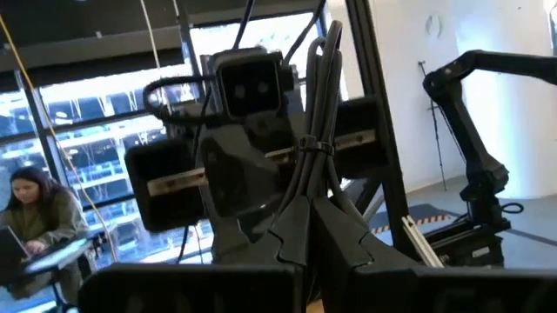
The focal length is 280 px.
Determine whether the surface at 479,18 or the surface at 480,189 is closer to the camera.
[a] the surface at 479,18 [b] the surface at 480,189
[b]
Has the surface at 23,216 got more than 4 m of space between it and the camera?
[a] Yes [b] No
[b]
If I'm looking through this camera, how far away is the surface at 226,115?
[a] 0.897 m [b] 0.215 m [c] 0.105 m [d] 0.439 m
[b]
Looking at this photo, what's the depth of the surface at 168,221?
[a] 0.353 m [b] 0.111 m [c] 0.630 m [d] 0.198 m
[d]
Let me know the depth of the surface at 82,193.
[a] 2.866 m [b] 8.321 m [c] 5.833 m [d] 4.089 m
[a]
